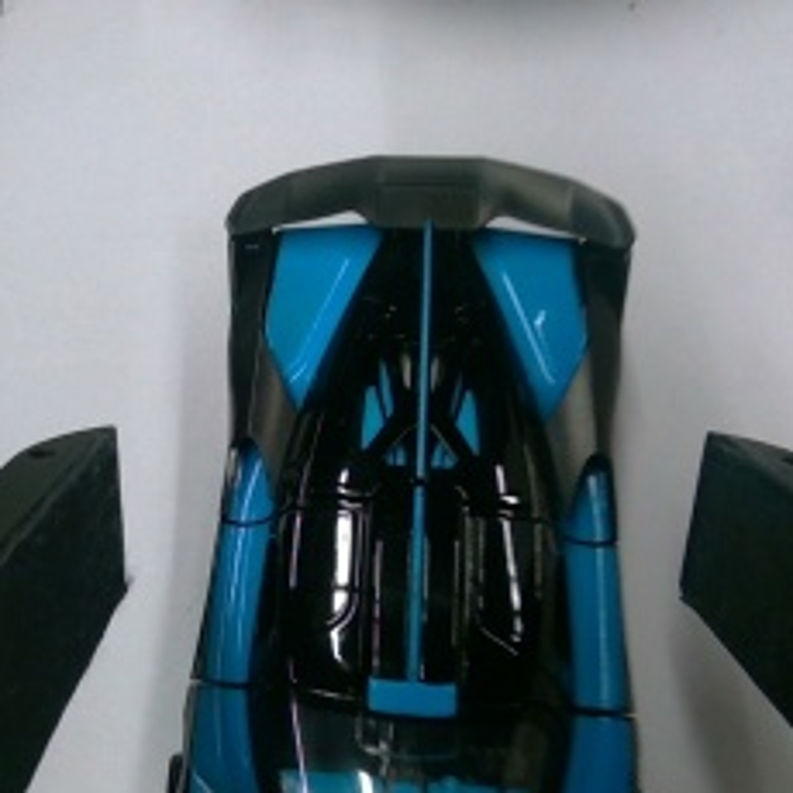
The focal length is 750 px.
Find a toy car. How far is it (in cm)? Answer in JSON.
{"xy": [408, 698], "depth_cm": 9.6}
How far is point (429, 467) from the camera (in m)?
0.11
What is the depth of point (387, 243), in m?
0.13
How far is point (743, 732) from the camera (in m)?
0.12
